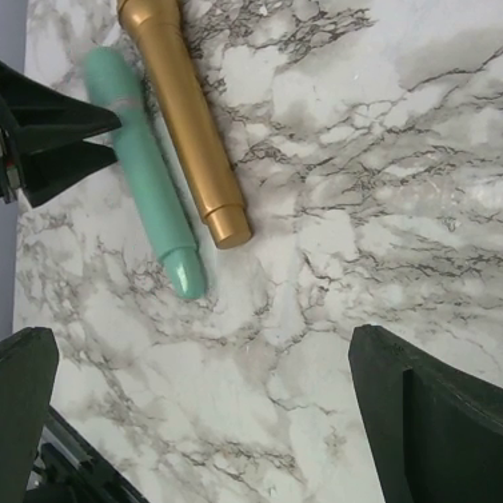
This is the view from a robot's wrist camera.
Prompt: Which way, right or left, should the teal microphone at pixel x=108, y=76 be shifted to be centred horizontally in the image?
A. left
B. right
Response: B. right

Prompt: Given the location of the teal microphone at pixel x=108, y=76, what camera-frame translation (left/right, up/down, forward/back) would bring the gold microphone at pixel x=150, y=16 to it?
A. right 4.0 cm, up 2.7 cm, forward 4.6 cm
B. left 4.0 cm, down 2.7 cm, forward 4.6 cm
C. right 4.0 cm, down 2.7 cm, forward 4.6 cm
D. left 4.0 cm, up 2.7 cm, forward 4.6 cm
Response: B. left 4.0 cm, down 2.7 cm, forward 4.6 cm

